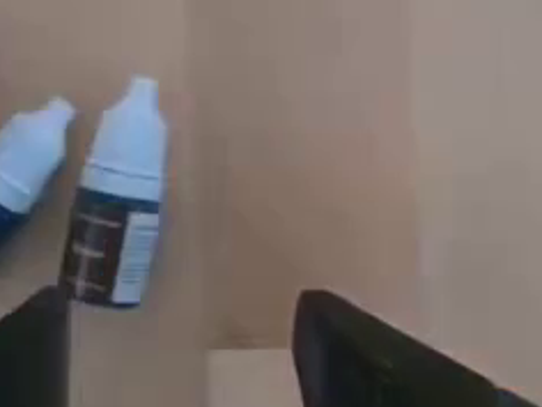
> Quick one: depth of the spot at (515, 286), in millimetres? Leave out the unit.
176
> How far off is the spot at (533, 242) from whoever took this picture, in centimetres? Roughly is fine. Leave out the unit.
18
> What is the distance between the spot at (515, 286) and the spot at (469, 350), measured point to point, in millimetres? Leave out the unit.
17
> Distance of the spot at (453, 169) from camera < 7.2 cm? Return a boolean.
False
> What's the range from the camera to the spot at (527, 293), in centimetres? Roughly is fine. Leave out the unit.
18
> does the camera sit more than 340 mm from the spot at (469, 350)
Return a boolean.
False
